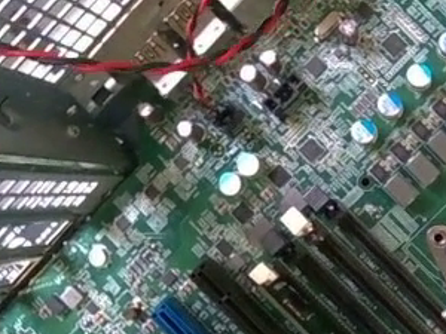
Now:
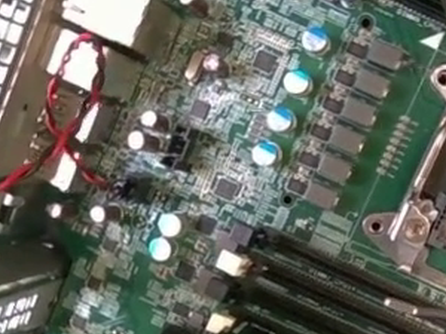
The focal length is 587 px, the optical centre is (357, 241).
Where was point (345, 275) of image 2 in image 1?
[394, 272]
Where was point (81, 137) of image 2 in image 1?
[197, 50]
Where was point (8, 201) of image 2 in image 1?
[109, 85]
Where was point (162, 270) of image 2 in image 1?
[222, 204]
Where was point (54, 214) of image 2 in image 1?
[143, 113]
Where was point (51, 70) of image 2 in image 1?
out of view
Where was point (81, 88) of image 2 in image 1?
[220, 5]
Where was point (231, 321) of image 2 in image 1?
[274, 276]
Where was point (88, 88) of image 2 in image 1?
[229, 8]
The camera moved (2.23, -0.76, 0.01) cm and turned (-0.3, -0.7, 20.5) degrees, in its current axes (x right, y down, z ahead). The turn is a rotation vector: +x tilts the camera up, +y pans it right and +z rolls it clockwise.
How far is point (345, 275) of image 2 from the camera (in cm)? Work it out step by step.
Match in image 1: (394, 272)
Lens distortion: small
With the camera's turn undone = (394, 272) rotated by (0.3, 0.7, -20.5) degrees = (409, 253)
Disparity in x = 409 - 345 = 64 px
Pixels from centre = 409 - 357 = 52 px
Depth = (focal length · move right - pixels from centre · move ahead) / disparity = (587 · 2.23 - 52 · 0.01) / 64 = (1309.01 - 0.52) / 64 = 1308.49 / 64 = 20.4 cm
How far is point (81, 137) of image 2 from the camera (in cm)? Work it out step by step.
Match in image 1: (197, 50)
Lens distortion: small
With the camera's turn undone = (197, 50) rotated by (0.3, 0.7, -20.5) degrees = (147, 114)
Disparity in x = 147 - 81 = 66 px
Pixels from centre = 147 - 357 = -210 px
Depth = (focal length · move right - pixels from centre · move ahead) / disparity = (587 · 2.23 - (-210) · 0.01) / 66 = (1309.01 - (-2.1)) / 66 = 1311.11 / 66 = 19.9 cm
